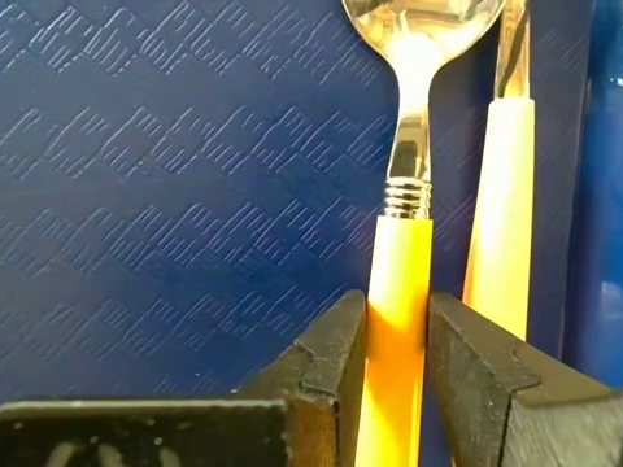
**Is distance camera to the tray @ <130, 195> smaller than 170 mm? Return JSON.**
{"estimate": true}

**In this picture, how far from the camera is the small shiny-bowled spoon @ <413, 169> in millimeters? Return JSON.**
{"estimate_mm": 99}

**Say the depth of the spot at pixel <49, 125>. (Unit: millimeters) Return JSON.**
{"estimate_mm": 104}

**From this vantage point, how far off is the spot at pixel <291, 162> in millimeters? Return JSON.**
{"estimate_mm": 108}

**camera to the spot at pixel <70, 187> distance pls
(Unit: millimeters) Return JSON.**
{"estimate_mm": 106}

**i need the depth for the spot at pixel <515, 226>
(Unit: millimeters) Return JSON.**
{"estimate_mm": 100}

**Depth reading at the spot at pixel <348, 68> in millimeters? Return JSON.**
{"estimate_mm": 104}

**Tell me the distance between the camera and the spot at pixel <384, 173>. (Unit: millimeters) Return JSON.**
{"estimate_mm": 110}

